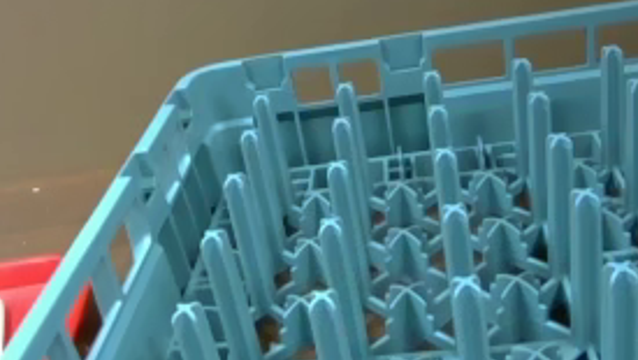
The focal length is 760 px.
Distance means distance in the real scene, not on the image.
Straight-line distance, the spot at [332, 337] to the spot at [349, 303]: 6.4 cm.
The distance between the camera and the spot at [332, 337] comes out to 28.6 cm.
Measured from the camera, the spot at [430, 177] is 48.5 cm away.
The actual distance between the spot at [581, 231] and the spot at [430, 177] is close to 15.8 cm.
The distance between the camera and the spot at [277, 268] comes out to 43.4 cm.
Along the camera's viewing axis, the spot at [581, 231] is 33.5 cm out.
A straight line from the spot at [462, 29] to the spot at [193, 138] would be 18.1 cm long.
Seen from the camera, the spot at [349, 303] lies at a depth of 35.0 cm.
